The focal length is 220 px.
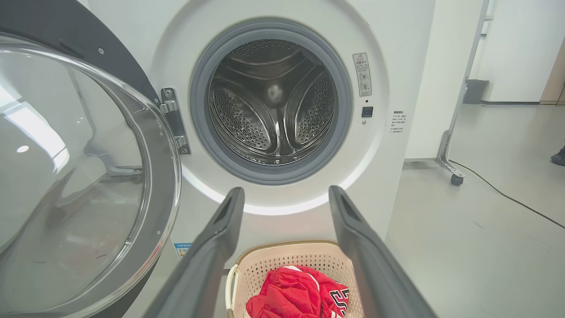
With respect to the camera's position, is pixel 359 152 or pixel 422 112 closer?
pixel 359 152

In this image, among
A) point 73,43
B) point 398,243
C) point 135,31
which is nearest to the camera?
point 73,43

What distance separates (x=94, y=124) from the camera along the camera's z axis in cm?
25.2

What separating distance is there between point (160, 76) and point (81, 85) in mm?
188

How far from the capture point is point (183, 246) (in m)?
0.566

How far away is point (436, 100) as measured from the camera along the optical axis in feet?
3.280

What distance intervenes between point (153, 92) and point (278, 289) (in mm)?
457

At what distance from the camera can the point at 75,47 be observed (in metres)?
0.234

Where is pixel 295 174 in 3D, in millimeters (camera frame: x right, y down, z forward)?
(27, 8, 486)

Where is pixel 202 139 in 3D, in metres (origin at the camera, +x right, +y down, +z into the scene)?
(-0.170, -0.066, 0.448)

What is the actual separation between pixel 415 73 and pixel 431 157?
98.0cm

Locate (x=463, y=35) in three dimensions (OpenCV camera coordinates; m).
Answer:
(0.759, -0.572, 0.853)

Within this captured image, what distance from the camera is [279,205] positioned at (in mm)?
513

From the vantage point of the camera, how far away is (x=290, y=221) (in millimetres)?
530

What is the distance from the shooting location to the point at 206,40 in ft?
1.233

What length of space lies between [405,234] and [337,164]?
62.6cm

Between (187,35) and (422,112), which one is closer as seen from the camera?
(187,35)

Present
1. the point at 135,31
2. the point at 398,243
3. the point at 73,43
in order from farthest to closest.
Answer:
the point at 398,243 → the point at 135,31 → the point at 73,43

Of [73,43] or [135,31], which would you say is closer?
[73,43]

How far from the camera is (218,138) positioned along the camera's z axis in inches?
18.66

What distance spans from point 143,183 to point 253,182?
8.63 inches

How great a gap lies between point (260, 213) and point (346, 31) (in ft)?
1.354

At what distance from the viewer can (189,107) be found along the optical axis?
42.2 cm
